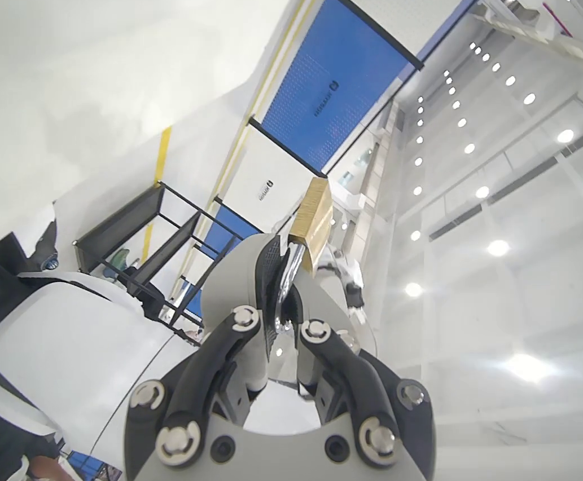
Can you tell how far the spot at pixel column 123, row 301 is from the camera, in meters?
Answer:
0.477 meters
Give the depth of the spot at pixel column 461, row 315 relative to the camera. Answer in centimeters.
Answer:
754.7 centimeters
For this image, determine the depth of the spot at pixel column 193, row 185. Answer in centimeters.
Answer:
297.9 centimeters
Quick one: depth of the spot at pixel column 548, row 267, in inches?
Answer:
244.6 inches
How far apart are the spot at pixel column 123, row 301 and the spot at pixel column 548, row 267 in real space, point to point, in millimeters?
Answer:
8689 millimeters
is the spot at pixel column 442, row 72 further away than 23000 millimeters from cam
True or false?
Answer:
false
